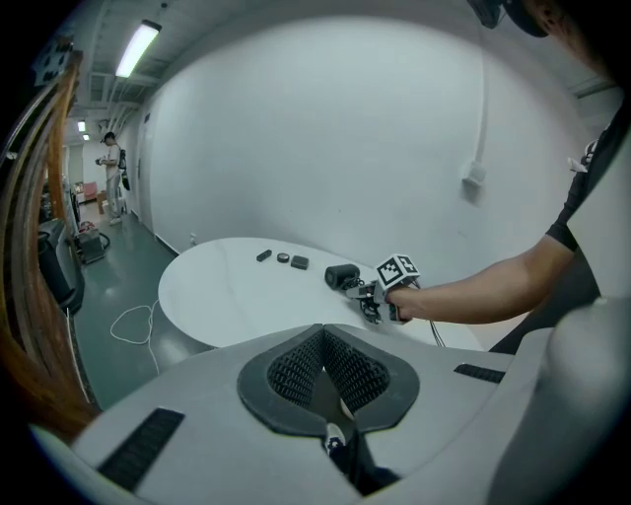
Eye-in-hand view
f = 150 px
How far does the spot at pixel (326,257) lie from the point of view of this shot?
~70.6 cm

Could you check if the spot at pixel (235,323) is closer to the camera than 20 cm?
no

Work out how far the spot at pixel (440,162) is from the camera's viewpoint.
~46.5 cm

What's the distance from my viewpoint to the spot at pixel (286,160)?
~67.7 cm

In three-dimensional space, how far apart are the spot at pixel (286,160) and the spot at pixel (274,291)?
~63.5 cm

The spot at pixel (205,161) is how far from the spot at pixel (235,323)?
~117.9 cm

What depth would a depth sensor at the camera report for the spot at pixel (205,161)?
~84.2 cm

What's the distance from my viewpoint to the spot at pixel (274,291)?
~42.7 cm

